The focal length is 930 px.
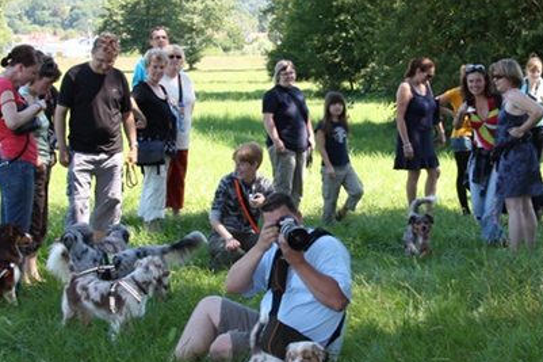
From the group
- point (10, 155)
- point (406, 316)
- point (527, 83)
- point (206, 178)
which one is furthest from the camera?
point (206, 178)

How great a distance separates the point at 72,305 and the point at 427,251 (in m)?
3.43

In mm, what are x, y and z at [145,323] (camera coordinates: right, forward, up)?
(-874, 6495, -982)

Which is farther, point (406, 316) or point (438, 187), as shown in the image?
point (438, 187)

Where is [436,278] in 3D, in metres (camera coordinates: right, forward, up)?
(1.27, 7.29, -0.74)

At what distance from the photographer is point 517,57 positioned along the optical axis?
1857 centimetres

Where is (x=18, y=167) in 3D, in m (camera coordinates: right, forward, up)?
(-2.10, 7.64, 0.11)

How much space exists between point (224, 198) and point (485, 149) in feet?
9.60

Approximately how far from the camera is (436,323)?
6255 mm

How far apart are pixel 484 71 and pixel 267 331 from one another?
5050mm

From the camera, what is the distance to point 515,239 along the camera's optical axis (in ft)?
27.3

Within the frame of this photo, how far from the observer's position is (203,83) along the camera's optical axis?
2293 inches

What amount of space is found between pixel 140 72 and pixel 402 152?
122 inches

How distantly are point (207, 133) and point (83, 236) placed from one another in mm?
14902

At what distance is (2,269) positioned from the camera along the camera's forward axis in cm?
714

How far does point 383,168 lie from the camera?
51.9 ft

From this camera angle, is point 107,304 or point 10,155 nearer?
point 107,304

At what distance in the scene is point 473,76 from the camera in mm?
9300

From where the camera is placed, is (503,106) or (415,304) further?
(503,106)

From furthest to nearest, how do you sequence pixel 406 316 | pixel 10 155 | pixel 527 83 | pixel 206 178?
pixel 206 178 → pixel 527 83 → pixel 10 155 → pixel 406 316

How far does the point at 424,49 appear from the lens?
2065cm

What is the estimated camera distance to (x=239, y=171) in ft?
26.0

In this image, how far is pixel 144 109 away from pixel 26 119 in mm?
2354
